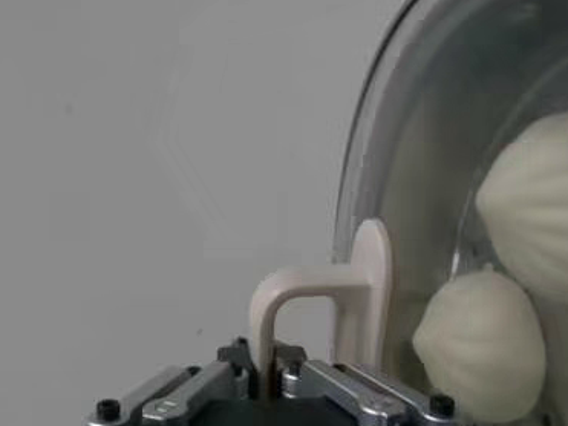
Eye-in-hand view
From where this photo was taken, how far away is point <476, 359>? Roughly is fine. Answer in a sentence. Point <476, 359> sits about 253 millimetres away.
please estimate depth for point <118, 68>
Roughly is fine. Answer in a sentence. It's 481 millimetres away.
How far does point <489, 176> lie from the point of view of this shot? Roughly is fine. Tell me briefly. Maybe 214 millimetres.
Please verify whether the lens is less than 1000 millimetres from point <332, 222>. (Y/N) Y
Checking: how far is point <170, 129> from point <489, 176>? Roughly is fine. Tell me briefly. Best guess: 348 millimetres.
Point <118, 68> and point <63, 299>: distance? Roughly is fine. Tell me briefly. About 244 millimetres, straight-line.
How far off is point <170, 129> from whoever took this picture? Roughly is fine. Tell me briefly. Estimated at 494 millimetres.
